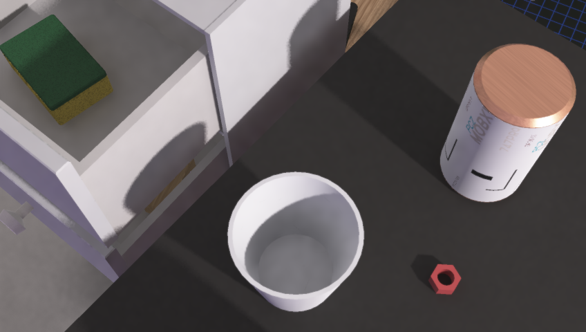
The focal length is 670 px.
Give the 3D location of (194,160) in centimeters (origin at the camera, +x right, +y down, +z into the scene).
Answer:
(-10.8, -0.6, 73.0)

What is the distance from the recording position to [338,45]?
0.682 m

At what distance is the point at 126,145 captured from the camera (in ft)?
1.549

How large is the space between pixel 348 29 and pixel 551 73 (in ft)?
1.899

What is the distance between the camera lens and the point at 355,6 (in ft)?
3.312

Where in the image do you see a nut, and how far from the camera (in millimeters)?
(448, 272), 494 millimeters

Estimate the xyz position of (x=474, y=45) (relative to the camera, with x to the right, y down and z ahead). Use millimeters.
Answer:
(162, -107, 597)

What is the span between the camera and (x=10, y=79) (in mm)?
609

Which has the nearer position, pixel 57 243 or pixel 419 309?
pixel 419 309

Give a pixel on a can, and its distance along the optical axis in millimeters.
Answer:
(506,120), 423 millimeters

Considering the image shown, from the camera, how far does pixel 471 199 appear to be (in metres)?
0.523

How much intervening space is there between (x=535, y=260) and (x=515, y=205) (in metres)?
0.046

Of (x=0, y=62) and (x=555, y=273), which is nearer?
(x=555, y=273)

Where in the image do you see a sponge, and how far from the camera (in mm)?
[57,68], 577 mm

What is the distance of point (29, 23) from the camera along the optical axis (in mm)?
639

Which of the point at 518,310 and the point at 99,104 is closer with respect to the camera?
the point at 518,310

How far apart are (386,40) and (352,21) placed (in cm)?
41.0

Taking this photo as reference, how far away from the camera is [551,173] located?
0.538 meters

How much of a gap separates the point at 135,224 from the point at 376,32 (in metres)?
0.314

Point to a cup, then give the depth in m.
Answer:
(296,238), 0.508 m

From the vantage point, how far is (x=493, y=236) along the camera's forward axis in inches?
20.21
